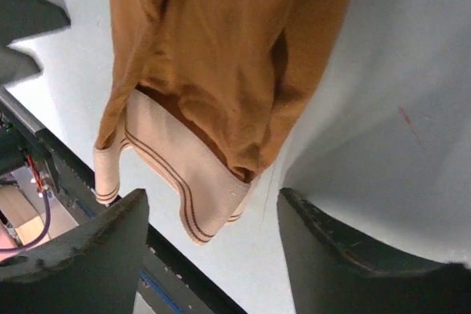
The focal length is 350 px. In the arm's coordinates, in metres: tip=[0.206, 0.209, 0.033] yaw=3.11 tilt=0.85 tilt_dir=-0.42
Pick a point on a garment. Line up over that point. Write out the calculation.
Garment: at (227, 24)
Going straight down, the gripper lands at: (213, 194)
Gap right in the image ≈ 0.015 m
Gap up in the image ≈ 0.075 m
Image right, in the arm's axes = (cos(yaw), sin(yaw)) = (cos(3.11), sin(3.11)) = (-1.000, 0.032)
Image up, in the arm's axes = (-sin(yaw), cos(yaw)) = (-0.032, -1.000)
Move = gap right × image right + gap up × image up = 0.015 × (-1.000, 0.032) + 0.075 × (-0.032, -1.000) = (-0.017, -0.075) m
Target = tip + move = (0.206, 0.209) + (-0.017, -0.075) = (0.189, 0.134) m
Length of the move = √((-0.017)² + (-0.075)²) = 0.077 m
Already lined up (within 0.02 m)? 0.077 ≥ 0.02, so no
